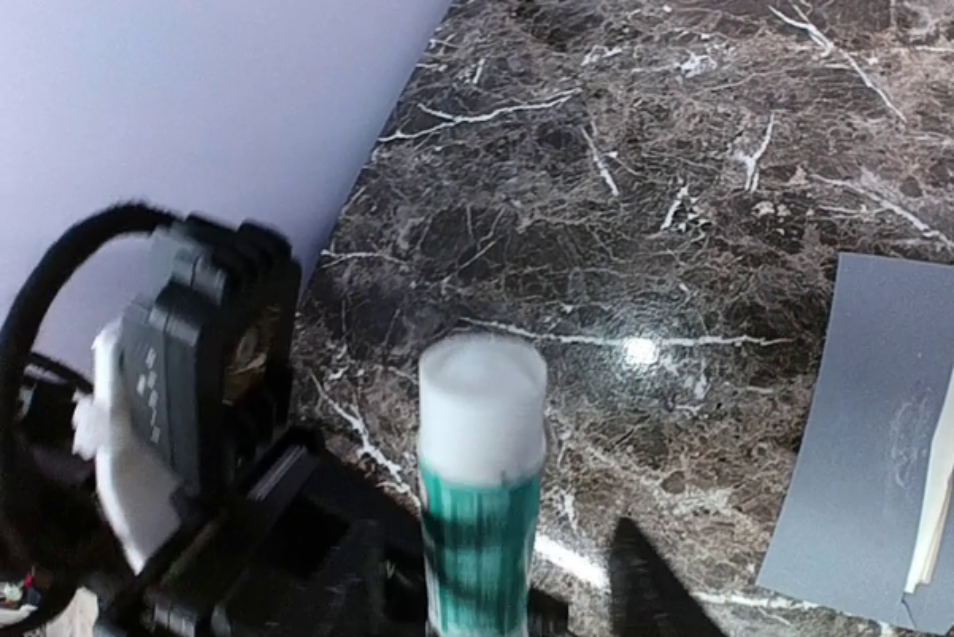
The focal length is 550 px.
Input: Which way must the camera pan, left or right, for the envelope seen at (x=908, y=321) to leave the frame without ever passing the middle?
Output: left
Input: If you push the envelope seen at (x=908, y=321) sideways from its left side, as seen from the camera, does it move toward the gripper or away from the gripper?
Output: away from the gripper
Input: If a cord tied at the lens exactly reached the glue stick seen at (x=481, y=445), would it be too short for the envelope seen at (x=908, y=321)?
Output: yes
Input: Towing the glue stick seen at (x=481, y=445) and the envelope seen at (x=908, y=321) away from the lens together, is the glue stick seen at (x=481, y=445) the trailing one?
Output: yes
